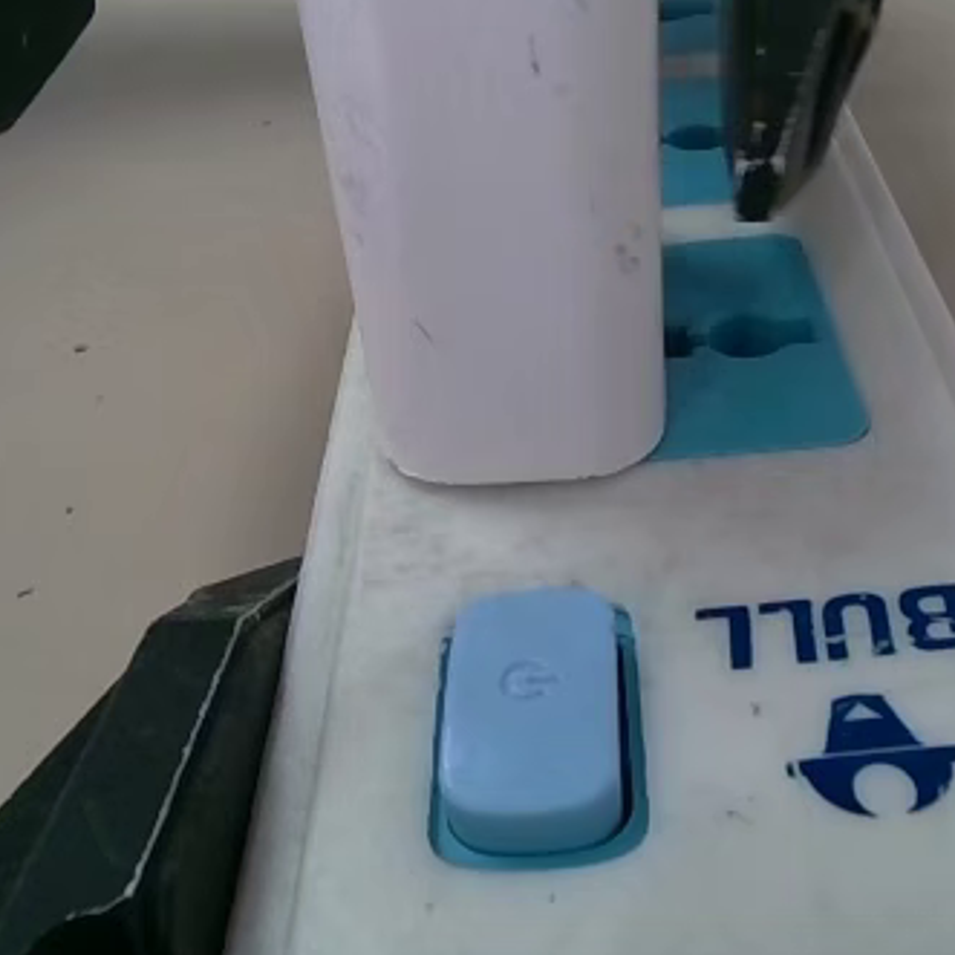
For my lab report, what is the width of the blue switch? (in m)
approximately 0.011m
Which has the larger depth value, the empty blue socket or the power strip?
the empty blue socket
